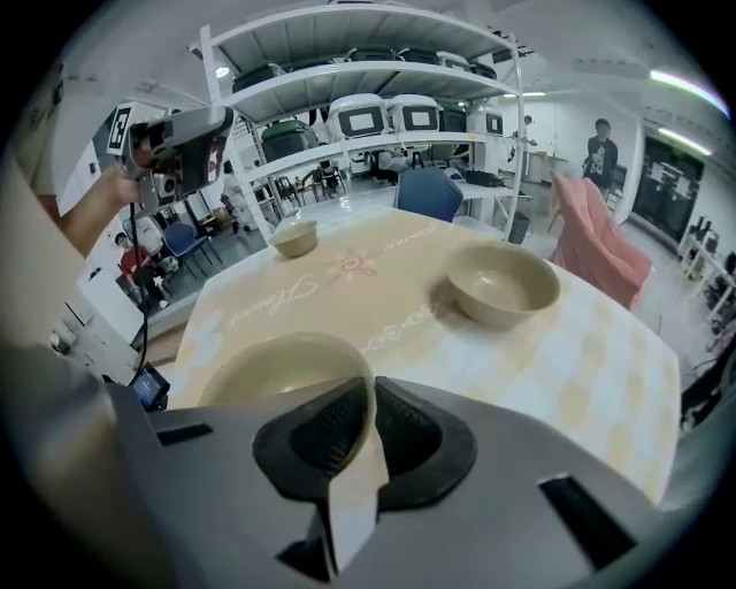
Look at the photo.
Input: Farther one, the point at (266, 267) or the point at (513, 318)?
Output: the point at (266, 267)
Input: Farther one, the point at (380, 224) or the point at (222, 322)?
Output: the point at (380, 224)
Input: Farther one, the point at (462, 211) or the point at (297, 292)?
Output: the point at (462, 211)
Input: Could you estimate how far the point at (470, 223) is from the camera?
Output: ~1.630 meters
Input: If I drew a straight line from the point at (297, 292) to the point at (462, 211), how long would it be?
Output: ~2.260 meters
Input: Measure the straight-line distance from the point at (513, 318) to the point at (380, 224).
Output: ~0.362 meters
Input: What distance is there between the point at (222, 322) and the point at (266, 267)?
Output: ~0.162 meters
